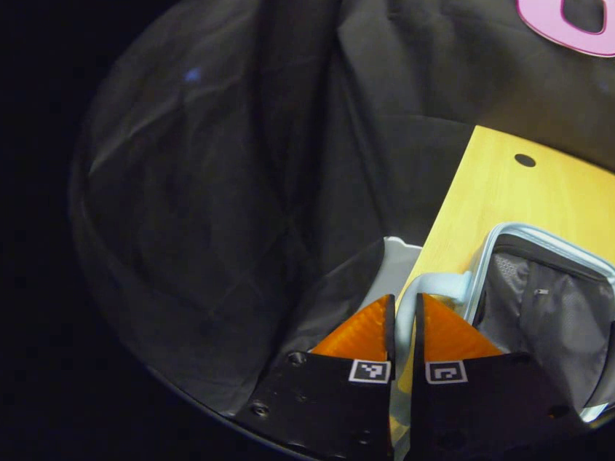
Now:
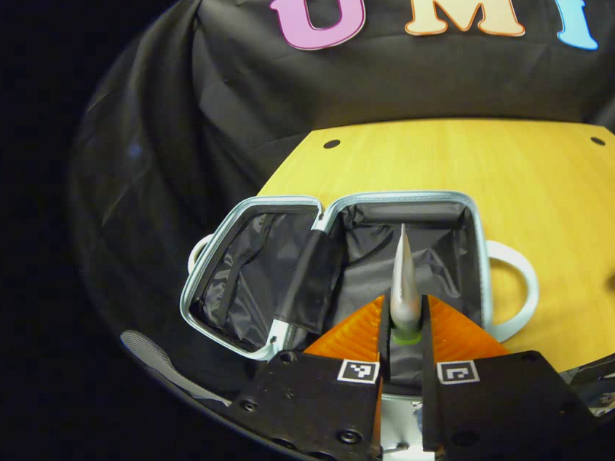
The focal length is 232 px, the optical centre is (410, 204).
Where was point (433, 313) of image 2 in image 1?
on the gripper
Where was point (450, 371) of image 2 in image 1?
on the gripper
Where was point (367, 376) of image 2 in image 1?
on the gripper
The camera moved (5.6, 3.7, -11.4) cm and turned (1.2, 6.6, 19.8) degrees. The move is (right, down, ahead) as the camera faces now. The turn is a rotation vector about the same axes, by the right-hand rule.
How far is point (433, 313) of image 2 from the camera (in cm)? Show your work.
Same point in image 1: it moves with the camera, so can't triangulate
Depth by eye ≈ 11.5 cm
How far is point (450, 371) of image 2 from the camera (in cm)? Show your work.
Same point in image 1: it moves with the camera, so can't triangulate
Depth by eye ≈ 5.9 cm
